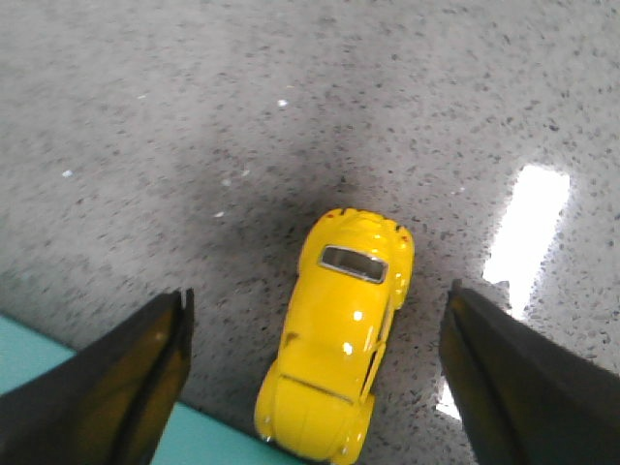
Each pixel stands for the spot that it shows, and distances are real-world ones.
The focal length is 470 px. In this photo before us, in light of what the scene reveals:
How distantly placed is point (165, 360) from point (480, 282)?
5.92 inches

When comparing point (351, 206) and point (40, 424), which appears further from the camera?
point (351, 206)

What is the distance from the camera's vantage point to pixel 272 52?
0.230 m

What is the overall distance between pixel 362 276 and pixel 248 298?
7.1 cm

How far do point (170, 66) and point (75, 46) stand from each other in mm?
57

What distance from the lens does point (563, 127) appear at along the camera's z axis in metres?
0.201

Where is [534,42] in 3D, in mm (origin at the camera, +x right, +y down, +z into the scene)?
(95, -72, 205)

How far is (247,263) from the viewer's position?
0.229 meters

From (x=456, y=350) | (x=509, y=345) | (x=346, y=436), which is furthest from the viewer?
(x=346, y=436)

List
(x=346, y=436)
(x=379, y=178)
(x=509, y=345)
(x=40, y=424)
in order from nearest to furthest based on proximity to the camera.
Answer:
(x=40, y=424)
(x=509, y=345)
(x=346, y=436)
(x=379, y=178)

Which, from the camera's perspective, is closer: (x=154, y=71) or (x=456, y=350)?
(x=456, y=350)

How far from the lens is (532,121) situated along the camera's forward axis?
0.669ft

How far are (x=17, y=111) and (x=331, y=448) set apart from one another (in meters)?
0.234

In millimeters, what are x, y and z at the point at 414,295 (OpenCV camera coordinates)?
(46, 38, 212)

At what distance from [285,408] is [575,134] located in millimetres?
161

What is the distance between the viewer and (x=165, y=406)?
0.097 metres

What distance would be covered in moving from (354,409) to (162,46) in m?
0.193

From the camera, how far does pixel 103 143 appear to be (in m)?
0.248

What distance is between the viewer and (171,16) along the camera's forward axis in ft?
0.797

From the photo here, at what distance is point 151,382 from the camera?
0.297 ft

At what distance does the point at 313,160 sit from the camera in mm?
224

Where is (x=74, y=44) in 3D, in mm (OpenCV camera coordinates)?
(-126, -89, 255)
